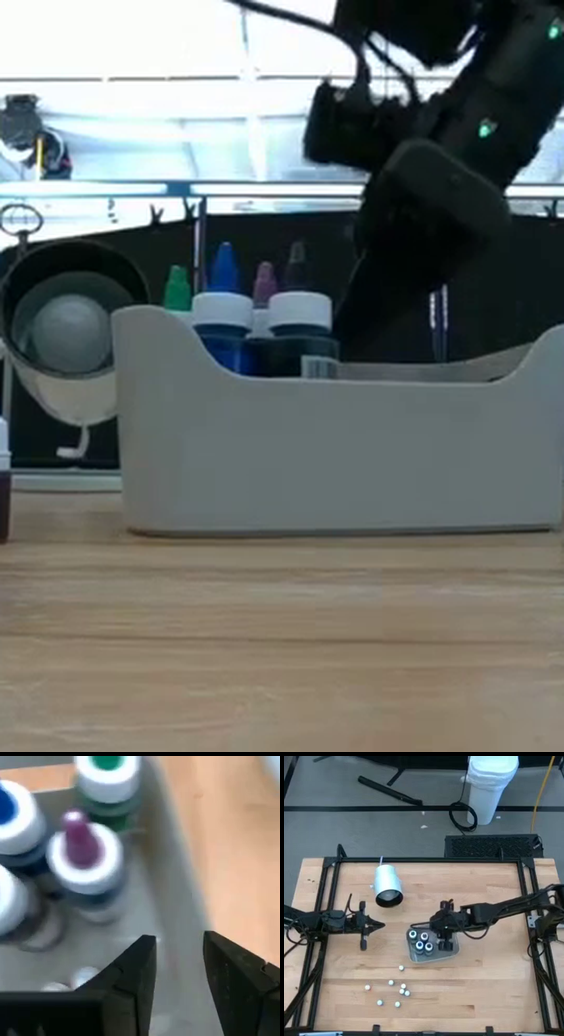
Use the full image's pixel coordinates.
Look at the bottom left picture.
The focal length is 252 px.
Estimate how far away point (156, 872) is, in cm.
19.3
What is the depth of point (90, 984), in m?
0.062
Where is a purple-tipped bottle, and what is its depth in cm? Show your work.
Location: (81, 857)
Edges: (66, 846), (92, 832)
Span in pixels = sqrt((92 - 66)^2 + (846 - 832)^2) = 30 px
Physical span: about 1.1 cm
Depth = focal length * physical span / span in pixels = 252 * 1.1 / 30 = 9.2 cm
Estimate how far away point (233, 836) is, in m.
0.229
